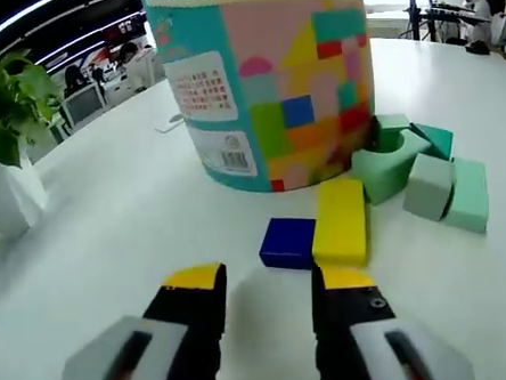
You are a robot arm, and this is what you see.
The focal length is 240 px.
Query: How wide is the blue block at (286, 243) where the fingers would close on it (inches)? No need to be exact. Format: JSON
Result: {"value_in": 1}
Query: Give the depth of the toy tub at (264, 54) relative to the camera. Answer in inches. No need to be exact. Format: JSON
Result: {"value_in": 5}
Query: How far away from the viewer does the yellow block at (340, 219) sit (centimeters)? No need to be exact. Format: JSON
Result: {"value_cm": 14}
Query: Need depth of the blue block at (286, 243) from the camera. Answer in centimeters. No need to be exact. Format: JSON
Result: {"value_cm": 13}
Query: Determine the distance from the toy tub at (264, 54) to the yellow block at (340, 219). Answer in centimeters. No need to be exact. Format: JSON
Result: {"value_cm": 11}
